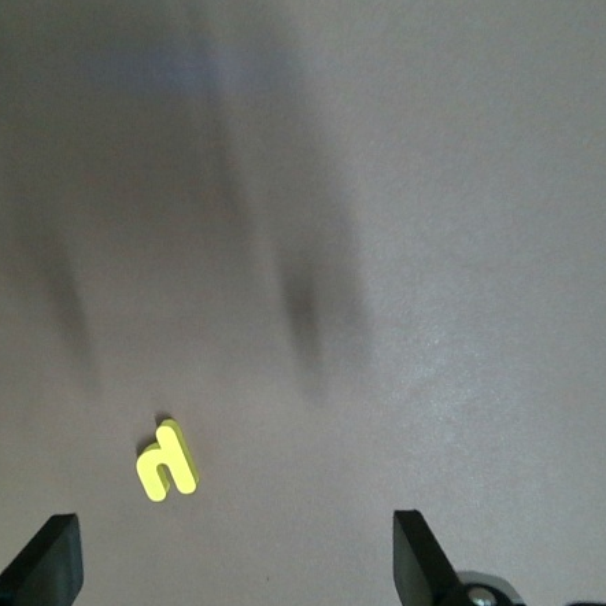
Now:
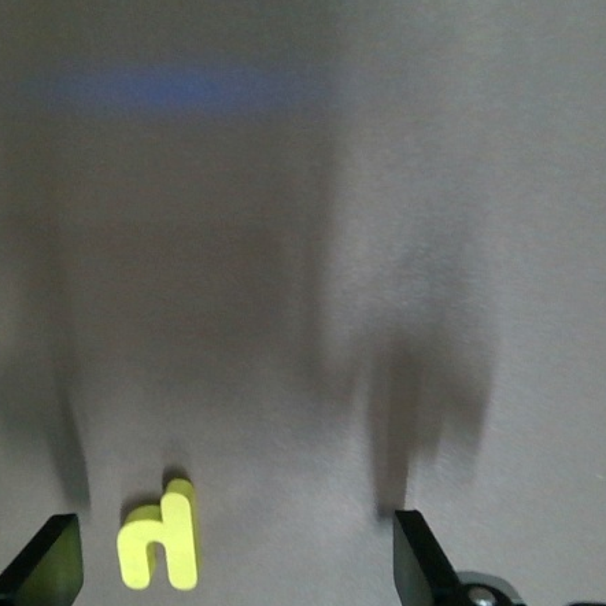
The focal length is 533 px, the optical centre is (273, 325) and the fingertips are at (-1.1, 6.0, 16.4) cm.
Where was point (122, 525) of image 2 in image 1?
[138, 456]
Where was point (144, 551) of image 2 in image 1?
[156, 472]
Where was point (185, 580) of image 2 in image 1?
[188, 487]
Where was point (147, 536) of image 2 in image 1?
[155, 461]
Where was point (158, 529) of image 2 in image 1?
[160, 454]
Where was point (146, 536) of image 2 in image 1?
[154, 461]
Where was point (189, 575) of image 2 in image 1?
[190, 482]
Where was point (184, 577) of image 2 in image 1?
[187, 485]
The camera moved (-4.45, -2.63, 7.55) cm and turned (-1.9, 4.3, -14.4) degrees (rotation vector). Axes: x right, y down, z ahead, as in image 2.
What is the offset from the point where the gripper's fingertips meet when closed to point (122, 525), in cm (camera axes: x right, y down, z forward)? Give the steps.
Match in image 1: (138, 456)
Lens distortion: small
With the camera's turn undone = (138, 456) rotated by (1.9, -4.3, 14.4) degrees = (69, 397)
Parallax in y = 397 - 525 = -128 px
Pixels from centre = 397 - 325 = 72 px
Depth = (focal length · move down - pixels from centre · move ahead) / parallax = (533 · (-2.63) - 72 · 7.55) / (-128) = (-1401.79 - 543.6) / (-128) = -1945.39 / (-128) = 15.2 cm
Right of the camera = (x - centre x) · depth / focal length = (122 - 273) · 15.2 / 533 = -4.3 cm
Down from the camera = (y - centre y) · depth / focal length = (525 - 325) · 15.2 / 533 = 5.7 cm
Offset = (right, down, depth) - fingertips = (-4.3, 5.7, 15.2) - (-1.1, 6.0, 16.4) = (-3.2, -0.3, -1.2) cm
Between the fingers? maybe
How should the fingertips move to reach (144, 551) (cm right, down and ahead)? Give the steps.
Match in image 1: (156, 472)
Lens distortion: small
With the camera's turn undone = (156, 472) rotated by (1.9, -4.3, 14.4) degrees = (83, 417)
Parallax in y = 417 - 551 = -134 px
Pixels from centre = 417 - 325 = 92 px
Depth = (focal length · move down - pixels from centre · move ahead) / parallax = (533 · (-2.63) - 92 · 7.55) / (-134) = (-1401.79 - 694.6) / (-134) = -2096.39 / (-134) = 15.6 cm
Right of the camera = (x - centre x) · depth / focal length = (144 - 273) · 15.6 / 533 = -3.8 cm
Down from the camera = (y - centre y) · depth / focal length = (551 - 325) · 15.6 / 533 = 6.6 cm
Offset = (right, down, depth) - fingertips = (-3.8, 6.6, 15.6) - (-1.1, 6.0, 16.4) = (-2.7, 0.6, -0.8) cm
Between the fingers? maybe
